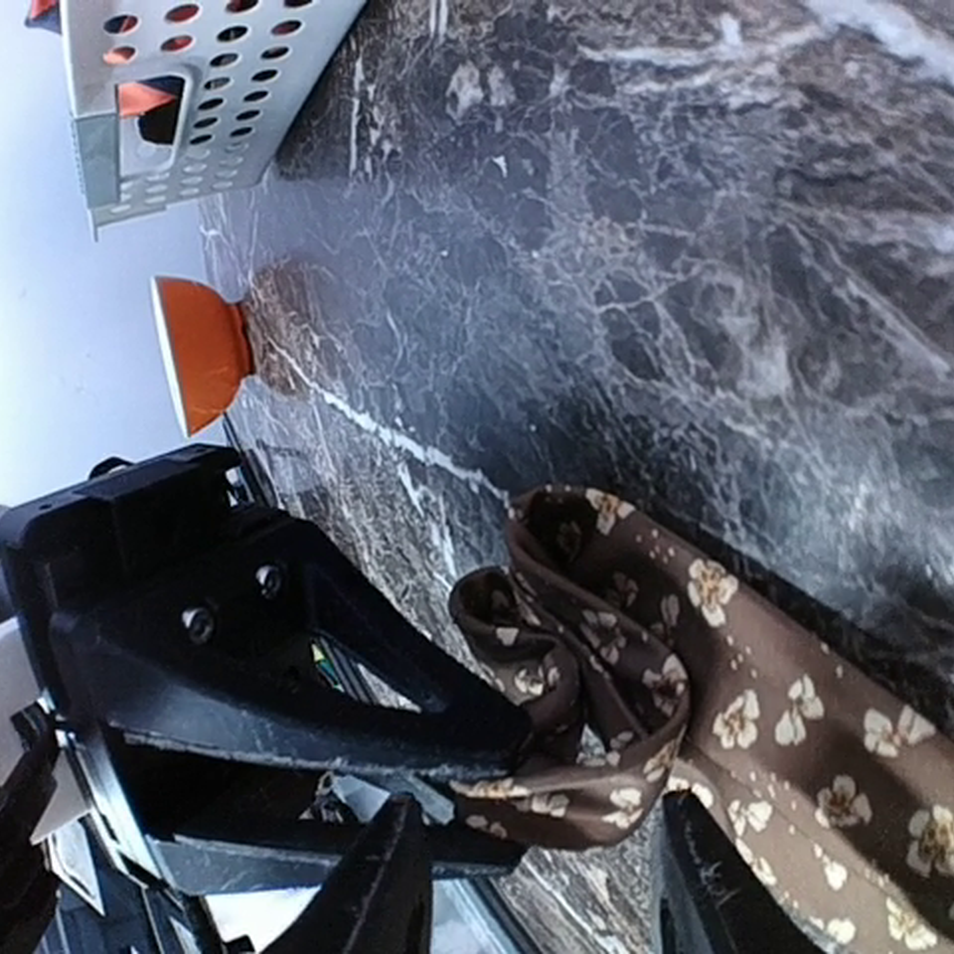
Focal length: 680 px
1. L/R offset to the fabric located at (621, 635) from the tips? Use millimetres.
Estimate: 15mm to the right.
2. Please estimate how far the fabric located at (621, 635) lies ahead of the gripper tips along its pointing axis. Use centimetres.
Estimated 3.5cm.
